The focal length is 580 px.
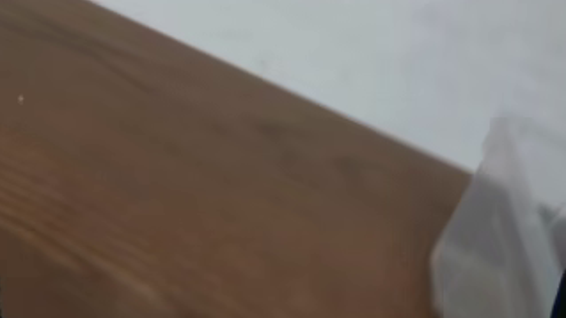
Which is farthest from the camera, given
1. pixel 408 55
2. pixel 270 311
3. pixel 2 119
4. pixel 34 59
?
pixel 408 55

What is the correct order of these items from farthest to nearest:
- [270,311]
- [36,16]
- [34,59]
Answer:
[36,16]
[34,59]
[270,311]

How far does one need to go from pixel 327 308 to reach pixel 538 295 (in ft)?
0.502

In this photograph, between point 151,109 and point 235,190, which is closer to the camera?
point 235,190

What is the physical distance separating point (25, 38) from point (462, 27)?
43.1 centimetres

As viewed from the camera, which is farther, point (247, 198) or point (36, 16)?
point (36, 16)

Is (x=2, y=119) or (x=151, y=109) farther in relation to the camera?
(x=151, y=109)

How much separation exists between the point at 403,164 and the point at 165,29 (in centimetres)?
30.5

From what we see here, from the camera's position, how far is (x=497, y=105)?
0.624 metres

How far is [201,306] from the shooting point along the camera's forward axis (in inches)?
14.37

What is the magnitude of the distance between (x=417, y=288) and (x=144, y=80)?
30.7cm

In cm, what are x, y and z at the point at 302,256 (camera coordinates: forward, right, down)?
(44.0, 1.4, 7.2)

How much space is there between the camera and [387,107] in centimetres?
64.8

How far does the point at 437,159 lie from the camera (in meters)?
0.663

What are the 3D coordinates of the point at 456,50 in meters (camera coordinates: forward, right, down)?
(0.600, 0.182, -0.114)

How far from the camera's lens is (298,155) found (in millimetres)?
553

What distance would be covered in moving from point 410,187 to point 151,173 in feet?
0.893

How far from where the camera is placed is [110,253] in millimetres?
368

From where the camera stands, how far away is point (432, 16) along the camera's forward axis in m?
0.586

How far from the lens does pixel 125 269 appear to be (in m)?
0.363

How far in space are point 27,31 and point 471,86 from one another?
457 mm

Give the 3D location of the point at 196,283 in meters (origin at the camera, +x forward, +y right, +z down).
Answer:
(0.377, -0.056, 0.078)

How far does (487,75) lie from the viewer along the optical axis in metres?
0.608
